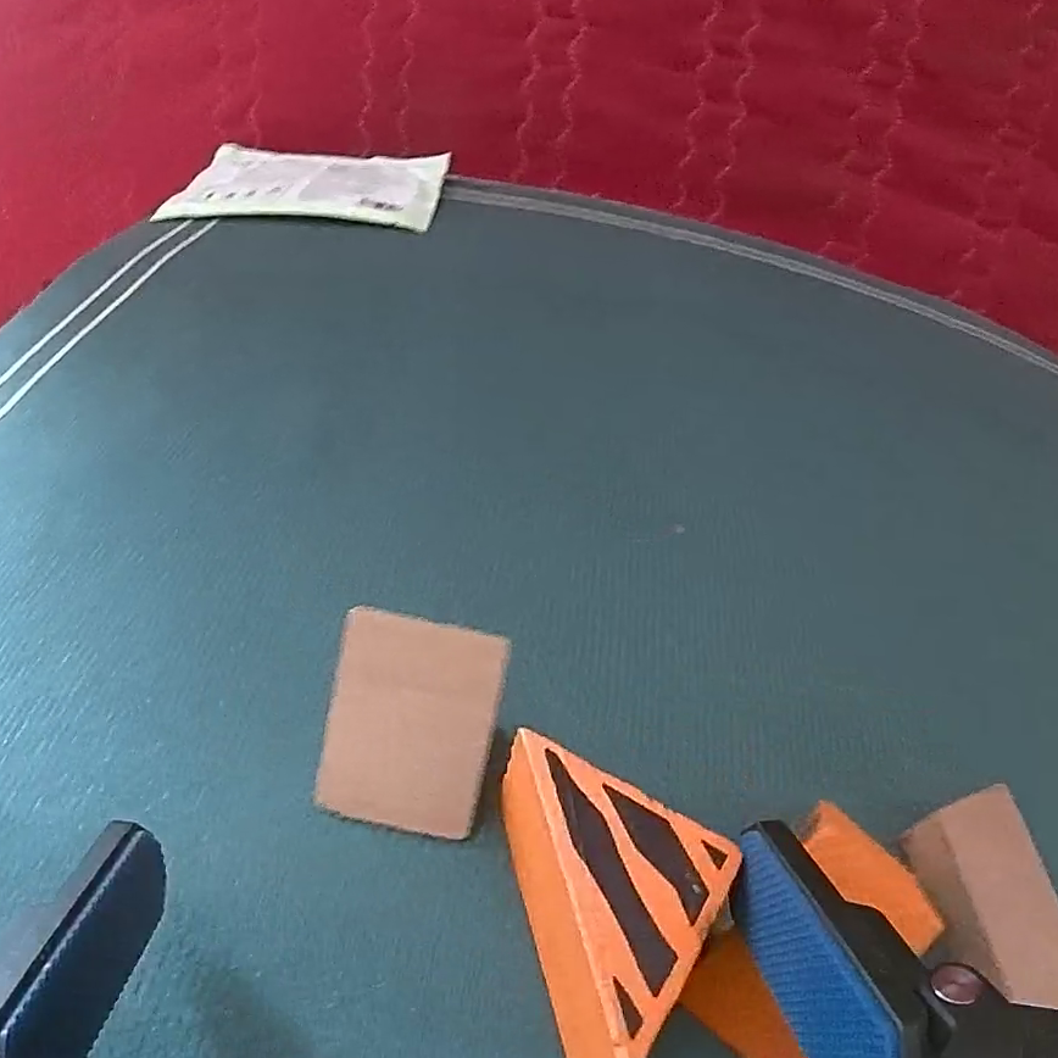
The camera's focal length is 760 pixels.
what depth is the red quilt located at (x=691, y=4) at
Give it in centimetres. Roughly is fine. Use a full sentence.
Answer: The camera is separated from the red quilt located at (x=691, y=4) by 31 cm.
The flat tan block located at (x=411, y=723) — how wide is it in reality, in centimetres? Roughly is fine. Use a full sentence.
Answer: The physical width of the flat tan block located at (x=411, y=723) comes out to 3 cm.
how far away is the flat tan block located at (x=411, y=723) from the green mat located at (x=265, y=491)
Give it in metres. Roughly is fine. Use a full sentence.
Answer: The segment joining the green mat located at (x=265, y=491) and the flat tan block located at (x=411, y=723) has a length of 0.10 m.
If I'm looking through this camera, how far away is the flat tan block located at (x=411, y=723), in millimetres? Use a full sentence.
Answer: Relative to the camera, the flat tan block located at (x=411, y=723) sits at a depth of 136 mm.
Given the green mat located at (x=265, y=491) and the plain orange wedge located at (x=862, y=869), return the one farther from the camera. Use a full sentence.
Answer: In terms of distance to the camera, between the green mat located at (x=265, y=491) and the plain orange wedge located at (x=862, y=869) the larger belongs to the green mat.
